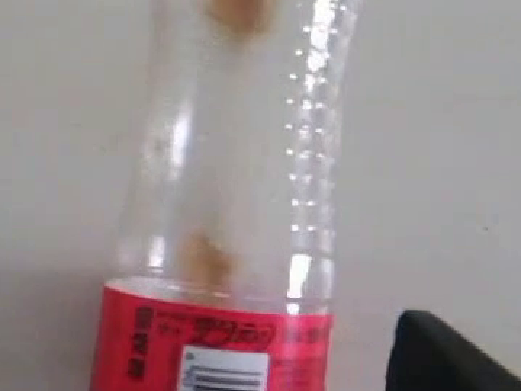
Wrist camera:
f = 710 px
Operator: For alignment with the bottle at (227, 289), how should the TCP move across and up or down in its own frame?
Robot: 1.1 centimeters to the right; 3.9 centimeters down
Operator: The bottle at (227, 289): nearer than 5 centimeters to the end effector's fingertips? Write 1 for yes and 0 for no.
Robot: 0
